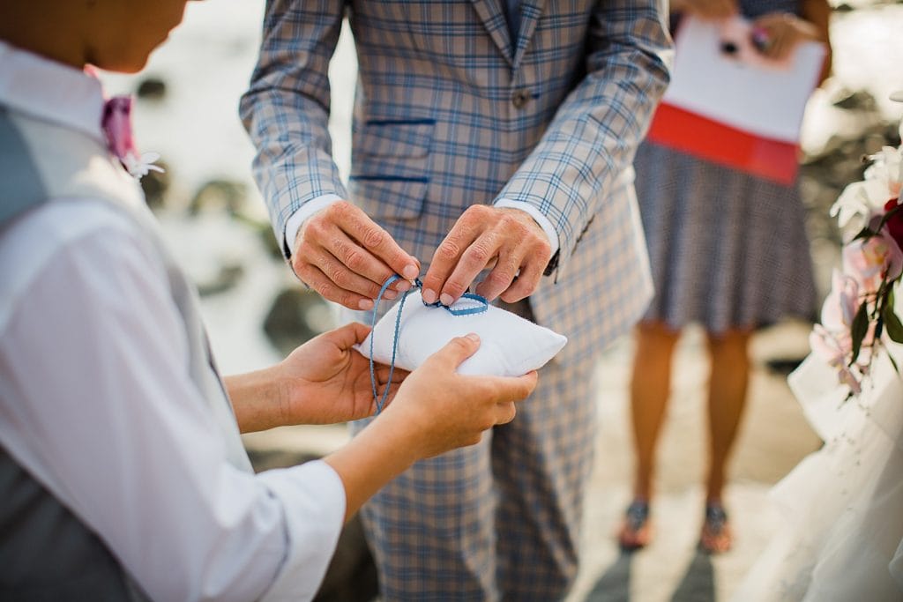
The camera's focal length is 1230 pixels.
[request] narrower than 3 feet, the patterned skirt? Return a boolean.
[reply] true
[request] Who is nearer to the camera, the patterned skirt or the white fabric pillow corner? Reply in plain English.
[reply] The white fabric pillow corner, it seems.
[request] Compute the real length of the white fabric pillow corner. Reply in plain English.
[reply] Best guess, 0.7 feet.
